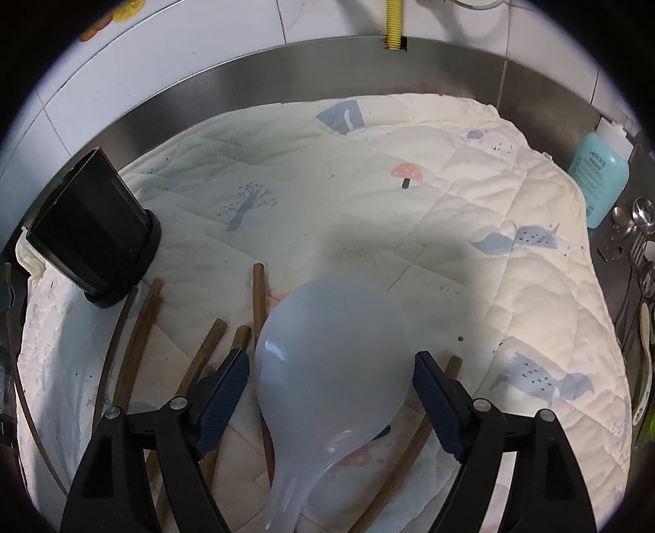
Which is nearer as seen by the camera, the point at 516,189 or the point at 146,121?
the point at 516,189

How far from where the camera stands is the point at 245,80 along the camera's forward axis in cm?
18.9

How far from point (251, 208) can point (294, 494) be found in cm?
19.7

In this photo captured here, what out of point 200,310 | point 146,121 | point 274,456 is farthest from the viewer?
point 146,121

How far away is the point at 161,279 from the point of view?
17.2cm

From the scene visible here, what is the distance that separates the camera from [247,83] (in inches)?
7.57

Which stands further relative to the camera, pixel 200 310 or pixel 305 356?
pixel 200 310

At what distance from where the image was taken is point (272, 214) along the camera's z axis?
0.186m

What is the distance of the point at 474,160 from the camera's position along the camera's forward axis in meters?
0.187

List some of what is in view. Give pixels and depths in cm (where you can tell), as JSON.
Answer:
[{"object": "teal bottle", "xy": [602, 176]}, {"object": "translucent rice spoon", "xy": [332, 336], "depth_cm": 11.7}]

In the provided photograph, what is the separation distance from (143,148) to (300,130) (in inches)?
7.62

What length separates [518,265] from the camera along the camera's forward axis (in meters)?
0.136

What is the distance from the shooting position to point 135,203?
0.169m

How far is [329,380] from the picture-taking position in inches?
4.32

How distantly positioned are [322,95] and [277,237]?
7.42 inches

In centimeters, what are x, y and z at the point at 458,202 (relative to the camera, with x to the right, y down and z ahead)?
(10.1, -6.2, 16.9)

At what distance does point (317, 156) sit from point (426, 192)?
0.106m

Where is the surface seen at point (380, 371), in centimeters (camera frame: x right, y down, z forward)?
(2.4, 4.1, 10.9)
